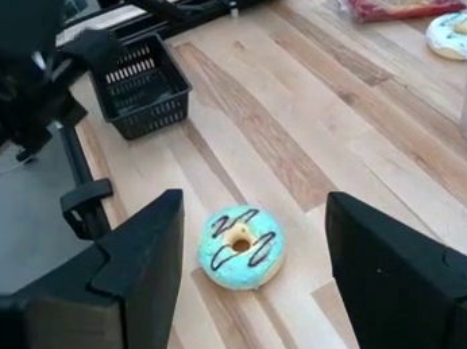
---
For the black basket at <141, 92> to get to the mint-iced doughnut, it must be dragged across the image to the right.
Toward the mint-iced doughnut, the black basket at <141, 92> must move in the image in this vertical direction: down.
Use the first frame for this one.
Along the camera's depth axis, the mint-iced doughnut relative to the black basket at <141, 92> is closer.
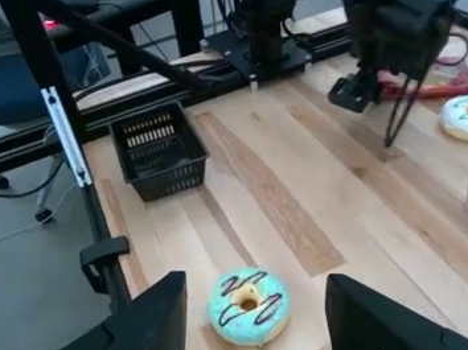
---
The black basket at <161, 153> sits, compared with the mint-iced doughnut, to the left in the photo.
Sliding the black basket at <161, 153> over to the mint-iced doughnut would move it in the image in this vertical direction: down.
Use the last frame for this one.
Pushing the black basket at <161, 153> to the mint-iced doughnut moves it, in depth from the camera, closer
